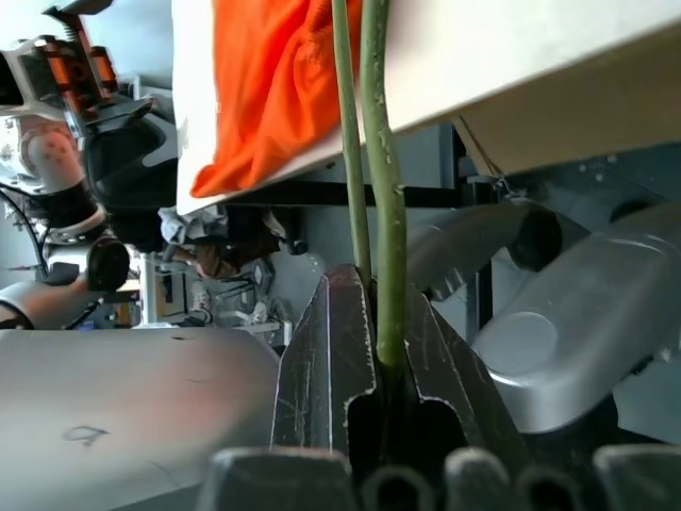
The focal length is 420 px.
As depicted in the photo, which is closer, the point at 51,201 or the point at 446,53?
the point at 446,53

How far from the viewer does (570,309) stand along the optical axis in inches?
11.46

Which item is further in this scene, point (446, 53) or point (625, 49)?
point (446, 53)

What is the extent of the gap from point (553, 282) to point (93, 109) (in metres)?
0.389

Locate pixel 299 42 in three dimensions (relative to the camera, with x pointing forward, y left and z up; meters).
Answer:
(0.238, 0.020, 0.121)

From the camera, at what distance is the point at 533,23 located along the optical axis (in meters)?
0.168

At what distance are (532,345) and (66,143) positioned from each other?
0.451 meters

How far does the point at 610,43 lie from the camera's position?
5.53 inches

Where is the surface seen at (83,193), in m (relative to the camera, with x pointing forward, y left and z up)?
(0.444, 0.268, 0.066)

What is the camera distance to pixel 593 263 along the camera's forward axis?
315 millimetres

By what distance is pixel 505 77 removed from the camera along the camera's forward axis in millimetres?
178

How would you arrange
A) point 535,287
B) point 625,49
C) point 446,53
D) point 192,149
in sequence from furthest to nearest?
point 192,149 > point 535,287 > point 446,53 > point 625,49

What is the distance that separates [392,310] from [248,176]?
35.0 centimetres

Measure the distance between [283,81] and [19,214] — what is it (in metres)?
0.338

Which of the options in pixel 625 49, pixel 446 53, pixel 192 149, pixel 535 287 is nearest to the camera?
pixel 625 49

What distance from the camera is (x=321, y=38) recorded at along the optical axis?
0.226 meters

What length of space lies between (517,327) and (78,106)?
1.244ft

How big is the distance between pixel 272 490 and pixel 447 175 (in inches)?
40.89

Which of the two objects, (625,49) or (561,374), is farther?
(561,374)

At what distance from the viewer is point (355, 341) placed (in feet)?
0.210

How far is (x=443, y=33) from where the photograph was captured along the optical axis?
0.207 meters

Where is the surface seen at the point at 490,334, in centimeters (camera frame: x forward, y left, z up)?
(31.7, -11.7, -6.0)

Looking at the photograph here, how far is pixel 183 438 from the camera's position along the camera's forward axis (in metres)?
0.214
